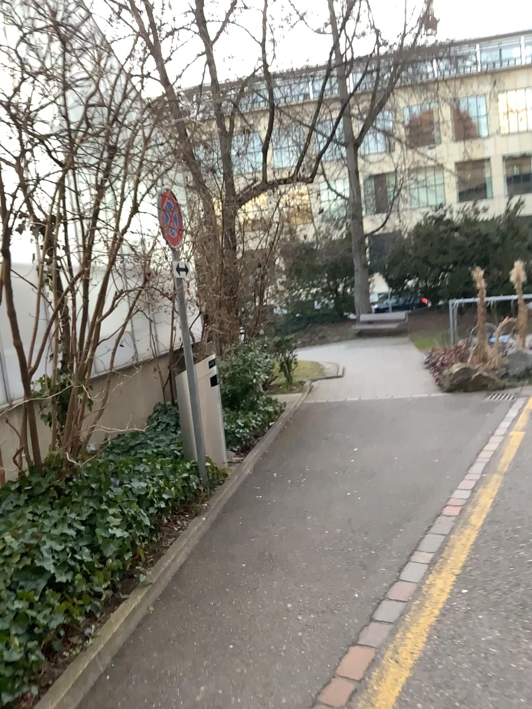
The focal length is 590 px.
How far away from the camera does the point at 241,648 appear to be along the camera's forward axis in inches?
102

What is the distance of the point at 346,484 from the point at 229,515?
98 centimetres

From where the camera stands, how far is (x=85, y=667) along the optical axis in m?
2.43

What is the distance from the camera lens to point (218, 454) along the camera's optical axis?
4.72 m

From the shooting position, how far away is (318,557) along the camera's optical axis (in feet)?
11.1

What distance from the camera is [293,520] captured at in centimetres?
398

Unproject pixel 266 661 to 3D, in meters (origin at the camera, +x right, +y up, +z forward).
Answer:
(0.01, -1.33, 2.47)

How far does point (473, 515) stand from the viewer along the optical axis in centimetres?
379

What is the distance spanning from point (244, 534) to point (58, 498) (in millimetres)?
1185

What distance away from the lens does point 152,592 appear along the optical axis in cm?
302

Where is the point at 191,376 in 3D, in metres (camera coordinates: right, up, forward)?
(-0.59, -0.24, 4.72)

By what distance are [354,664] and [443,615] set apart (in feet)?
1.79

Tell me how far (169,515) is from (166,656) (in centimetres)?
134

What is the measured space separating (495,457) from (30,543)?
11.8 ft

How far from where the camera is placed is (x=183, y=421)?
4637 mm

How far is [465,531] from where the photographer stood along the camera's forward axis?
3.56 m

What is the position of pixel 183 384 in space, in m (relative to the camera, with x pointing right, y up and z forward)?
(-0.65, -0.31, 4.70)
